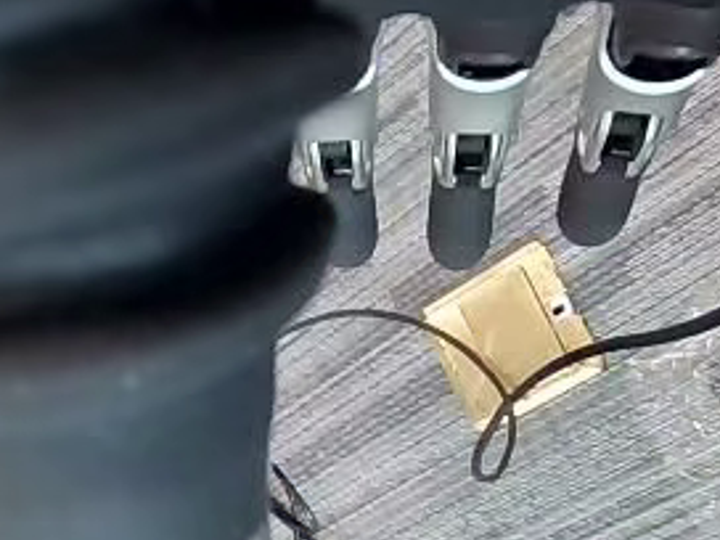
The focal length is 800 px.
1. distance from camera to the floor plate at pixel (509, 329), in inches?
24.5 in.
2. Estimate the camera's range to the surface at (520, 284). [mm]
Depth: 620 mm.
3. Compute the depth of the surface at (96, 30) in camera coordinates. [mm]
Looks like 41 mm.
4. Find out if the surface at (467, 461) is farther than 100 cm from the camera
nope
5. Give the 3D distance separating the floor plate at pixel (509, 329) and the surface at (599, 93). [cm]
Close to 49.6 cm.
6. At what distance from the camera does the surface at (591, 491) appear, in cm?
That's 58.8 cm.
